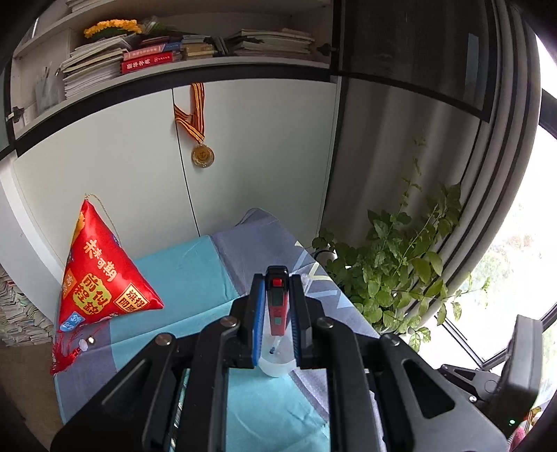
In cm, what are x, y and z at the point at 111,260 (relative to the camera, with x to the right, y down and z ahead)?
(-24.6, 4.9, 23.9)

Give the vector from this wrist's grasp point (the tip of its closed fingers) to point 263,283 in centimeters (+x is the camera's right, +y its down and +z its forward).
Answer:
(-0.8, -0.4, -1.9)

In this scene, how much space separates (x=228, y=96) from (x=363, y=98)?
0.467 m

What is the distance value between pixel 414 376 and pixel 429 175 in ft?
2.116

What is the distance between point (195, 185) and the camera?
571 mm

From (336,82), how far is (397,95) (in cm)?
21.5

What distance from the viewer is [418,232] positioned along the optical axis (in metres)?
0.527

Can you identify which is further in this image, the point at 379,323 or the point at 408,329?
the point at 379,323

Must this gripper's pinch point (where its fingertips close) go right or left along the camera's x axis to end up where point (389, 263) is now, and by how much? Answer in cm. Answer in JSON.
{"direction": "right", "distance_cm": 29.7}

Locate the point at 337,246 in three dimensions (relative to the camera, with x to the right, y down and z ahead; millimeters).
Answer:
(189, 65, 687)

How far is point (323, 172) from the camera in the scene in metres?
0.811

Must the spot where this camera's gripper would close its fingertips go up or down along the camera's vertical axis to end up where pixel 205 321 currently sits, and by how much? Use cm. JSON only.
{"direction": "down", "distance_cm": 11.2}

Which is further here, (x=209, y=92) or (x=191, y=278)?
(x=209, y=92)

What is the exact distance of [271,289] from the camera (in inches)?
4.63

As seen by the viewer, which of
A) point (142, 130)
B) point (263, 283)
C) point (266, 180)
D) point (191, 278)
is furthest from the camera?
point (266, 180)

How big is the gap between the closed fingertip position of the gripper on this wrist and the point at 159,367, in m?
0.091

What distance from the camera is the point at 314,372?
0.244 meters

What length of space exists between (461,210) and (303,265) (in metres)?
0.511

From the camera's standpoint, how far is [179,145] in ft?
1.577

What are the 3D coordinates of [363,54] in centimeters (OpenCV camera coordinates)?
(26.4, -54.0, 46.7)

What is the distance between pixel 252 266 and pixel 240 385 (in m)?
0.215

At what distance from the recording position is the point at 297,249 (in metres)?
0.425

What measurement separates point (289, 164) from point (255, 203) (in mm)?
177

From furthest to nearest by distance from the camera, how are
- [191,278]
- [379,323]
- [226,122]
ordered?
[379,323]
[226,122]
[191,278]

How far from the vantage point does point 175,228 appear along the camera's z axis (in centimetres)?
61.3

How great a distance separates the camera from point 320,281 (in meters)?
0.364

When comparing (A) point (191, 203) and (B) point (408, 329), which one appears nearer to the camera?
(B) point (408, 329)
